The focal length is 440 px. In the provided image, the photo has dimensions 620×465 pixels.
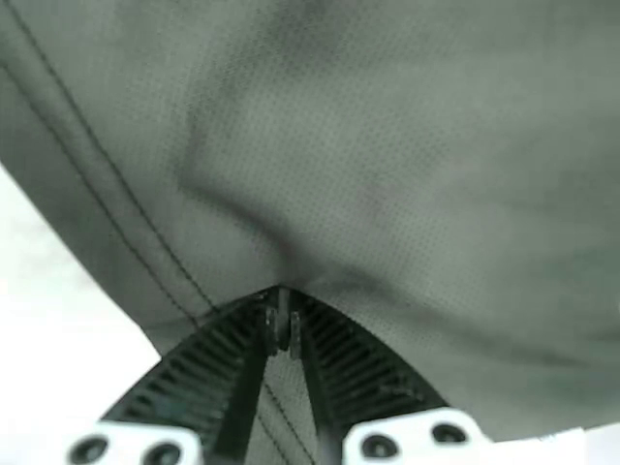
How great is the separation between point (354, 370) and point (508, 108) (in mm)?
77

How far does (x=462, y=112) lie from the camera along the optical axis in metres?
0.11

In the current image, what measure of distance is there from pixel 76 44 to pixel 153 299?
0.220 feet

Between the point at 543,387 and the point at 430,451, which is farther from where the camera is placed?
the point at 543,387

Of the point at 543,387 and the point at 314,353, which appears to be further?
the point at 543,387

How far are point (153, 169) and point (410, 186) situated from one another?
0.218ft

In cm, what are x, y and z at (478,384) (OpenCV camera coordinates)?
(5.6, 5.0, 14.7)

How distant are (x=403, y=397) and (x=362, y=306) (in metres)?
0.05

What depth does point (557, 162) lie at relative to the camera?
12.2 centimetres

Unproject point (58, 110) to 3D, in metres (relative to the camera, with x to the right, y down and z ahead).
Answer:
(-0.060, -0.029, 0.104)

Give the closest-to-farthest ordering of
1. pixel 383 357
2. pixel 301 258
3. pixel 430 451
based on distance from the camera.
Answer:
1. pixel 430 451
2. pixel 383 357
3. pixel 301 258

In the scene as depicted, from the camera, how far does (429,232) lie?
0.12 metres

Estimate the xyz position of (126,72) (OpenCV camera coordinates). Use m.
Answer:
(-0.042, -0.037, 0.101)

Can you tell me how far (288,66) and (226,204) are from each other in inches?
1.49

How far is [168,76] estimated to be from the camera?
0.10 metres

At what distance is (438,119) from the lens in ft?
0.36

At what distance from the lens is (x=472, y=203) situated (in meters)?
0.12

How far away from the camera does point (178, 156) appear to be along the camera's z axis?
4.29 inches

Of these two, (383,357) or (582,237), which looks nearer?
(383,357)

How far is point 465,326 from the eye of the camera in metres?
0.14

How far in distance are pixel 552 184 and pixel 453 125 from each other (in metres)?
0.04

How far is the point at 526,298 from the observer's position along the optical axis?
0.14m

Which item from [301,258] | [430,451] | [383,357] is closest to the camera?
[430,451]
